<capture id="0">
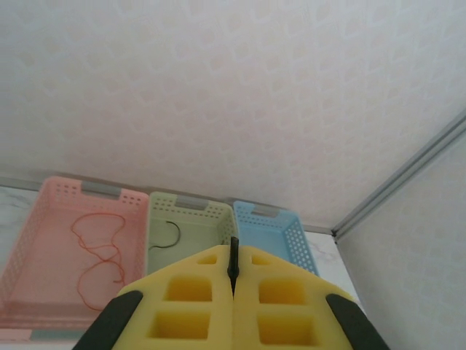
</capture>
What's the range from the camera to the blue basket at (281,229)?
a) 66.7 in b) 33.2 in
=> b) 33.2 in
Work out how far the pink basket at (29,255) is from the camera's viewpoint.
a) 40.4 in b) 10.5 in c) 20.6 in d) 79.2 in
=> c) 20.6 in
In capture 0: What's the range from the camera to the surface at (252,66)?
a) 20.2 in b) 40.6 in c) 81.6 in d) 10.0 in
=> a) 20.2 in
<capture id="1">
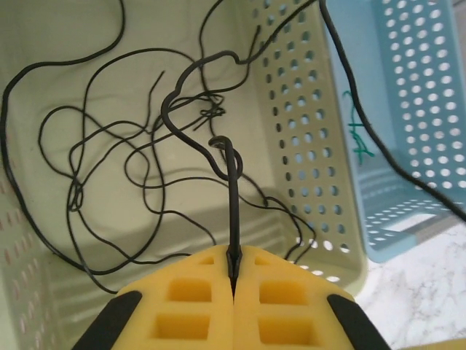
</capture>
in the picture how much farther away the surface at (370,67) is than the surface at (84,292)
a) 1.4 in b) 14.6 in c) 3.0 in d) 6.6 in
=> d) 6.6 in
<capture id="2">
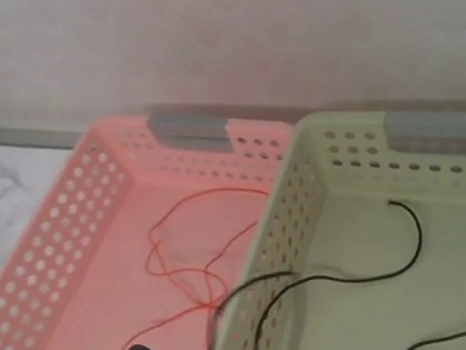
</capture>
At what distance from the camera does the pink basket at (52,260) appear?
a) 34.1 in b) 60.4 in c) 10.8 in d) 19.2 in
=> d) 19.2 in
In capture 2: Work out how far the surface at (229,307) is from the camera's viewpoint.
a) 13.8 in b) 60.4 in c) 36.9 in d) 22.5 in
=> a) 13.8 in
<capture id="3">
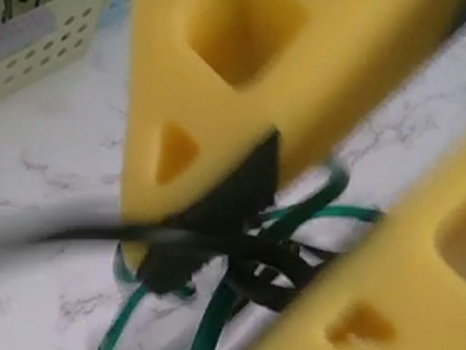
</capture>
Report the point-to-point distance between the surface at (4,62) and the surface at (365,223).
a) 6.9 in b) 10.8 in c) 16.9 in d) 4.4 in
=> b) 10.8 in
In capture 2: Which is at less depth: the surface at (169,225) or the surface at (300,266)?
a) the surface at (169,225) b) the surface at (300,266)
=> b) the surface at (300,266)
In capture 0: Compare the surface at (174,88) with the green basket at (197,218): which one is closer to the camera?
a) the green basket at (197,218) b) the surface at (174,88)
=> b) the surface at (174,88)
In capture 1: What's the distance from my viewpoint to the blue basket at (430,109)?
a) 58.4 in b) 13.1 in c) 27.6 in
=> b) 13.1 in
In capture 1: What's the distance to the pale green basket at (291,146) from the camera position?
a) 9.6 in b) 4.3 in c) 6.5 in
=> a) 9.6 in
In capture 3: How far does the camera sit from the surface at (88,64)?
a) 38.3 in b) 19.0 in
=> b) 19.0 in
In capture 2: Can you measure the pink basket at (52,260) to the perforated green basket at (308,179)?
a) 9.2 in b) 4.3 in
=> a) 9.2 in
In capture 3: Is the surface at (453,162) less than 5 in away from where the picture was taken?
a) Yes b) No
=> a) Yes
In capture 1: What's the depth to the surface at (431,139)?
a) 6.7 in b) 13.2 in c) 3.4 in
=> b) 13.2 in
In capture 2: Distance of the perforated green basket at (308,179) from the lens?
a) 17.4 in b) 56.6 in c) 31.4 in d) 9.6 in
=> a) 17.4 in
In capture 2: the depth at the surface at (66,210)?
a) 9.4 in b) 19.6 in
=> b) 19.6 in
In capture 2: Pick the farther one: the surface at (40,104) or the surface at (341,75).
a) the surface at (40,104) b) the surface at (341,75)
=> a) the surface at (40,104)
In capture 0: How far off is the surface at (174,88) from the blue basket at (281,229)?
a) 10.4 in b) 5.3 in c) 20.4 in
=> c) 20.4 in
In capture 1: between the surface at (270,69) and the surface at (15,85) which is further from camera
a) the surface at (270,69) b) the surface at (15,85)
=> a) the surface at (270,69)
